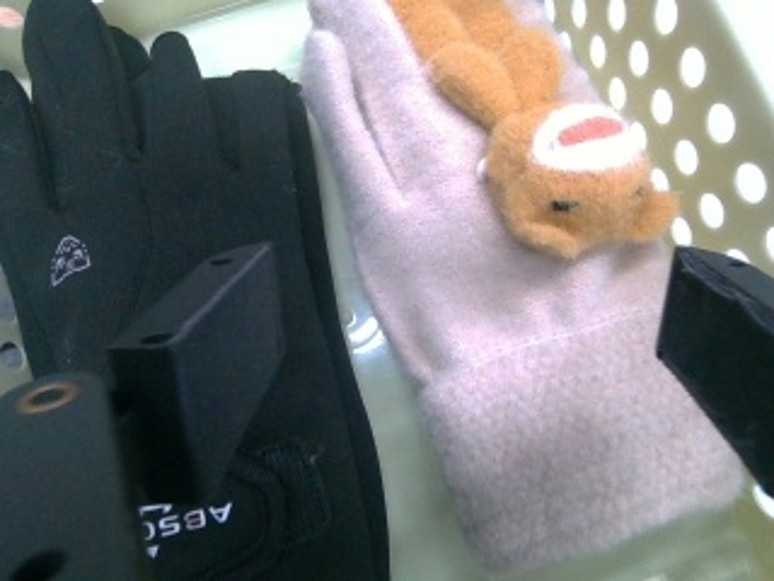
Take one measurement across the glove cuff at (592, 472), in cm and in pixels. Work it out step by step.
Physical size: about 4.9 cm
Opposite edges: (547, 343), (617, 544)
Apparent size = sqrt((617 - 547)^2 + (544 - 343)^2) = 213 px
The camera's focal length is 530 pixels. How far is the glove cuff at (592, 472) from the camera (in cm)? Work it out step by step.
Distance = focal length * physical size / apparent size = 530 * 4.9 / 213 = 12.2 cm
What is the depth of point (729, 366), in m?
0.081
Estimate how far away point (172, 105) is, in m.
0.159
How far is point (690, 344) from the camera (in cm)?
9.1
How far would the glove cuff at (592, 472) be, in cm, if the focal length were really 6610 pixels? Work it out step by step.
Distance = focal length * physical size / apparent size = 6610 * 4.9 / 213 = 152.1 cm
